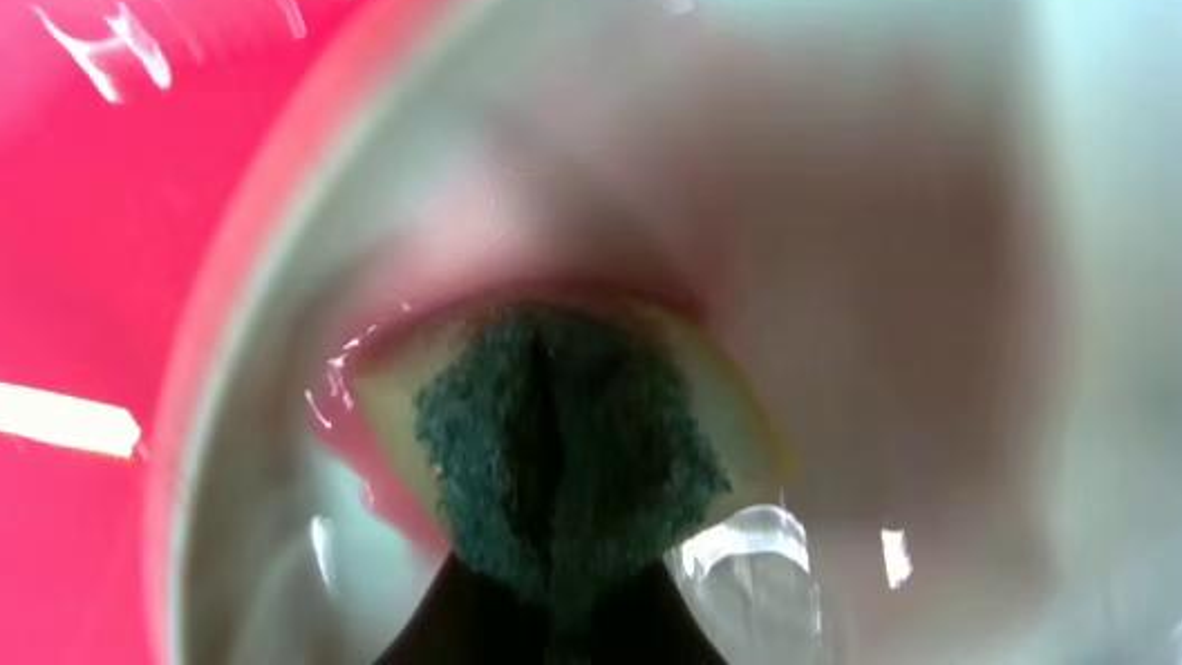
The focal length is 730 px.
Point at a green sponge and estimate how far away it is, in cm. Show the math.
Pixel: (583, 482)
Opposite edges: (464, 559), (657, 347)
Span in pixels = sqrt((657 - 464)^2 + (559 - 347)^2) = 287 px
True span: about 3.2 cm
Depth = focal length * true span / span in pixels = 730 * 3.2 / 287 = 8.1 cm
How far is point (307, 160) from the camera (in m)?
0.079
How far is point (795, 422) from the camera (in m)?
0.107
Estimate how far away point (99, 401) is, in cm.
8.3
